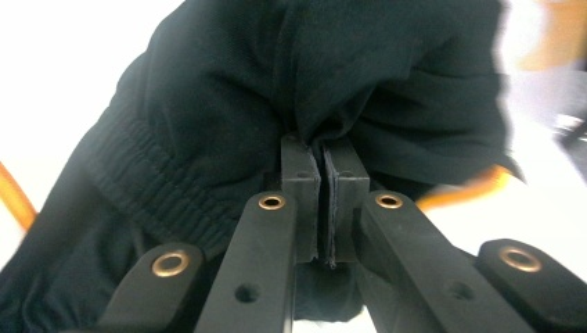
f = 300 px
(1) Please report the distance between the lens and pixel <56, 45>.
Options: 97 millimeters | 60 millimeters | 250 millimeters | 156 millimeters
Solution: 250 millimeters
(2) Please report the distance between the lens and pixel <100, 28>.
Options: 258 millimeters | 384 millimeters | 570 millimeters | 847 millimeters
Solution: 258 millimeters
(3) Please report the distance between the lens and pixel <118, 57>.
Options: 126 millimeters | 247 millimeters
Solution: 247 millimeters
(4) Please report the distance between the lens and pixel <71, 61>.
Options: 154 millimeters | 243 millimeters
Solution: 243 millimeters
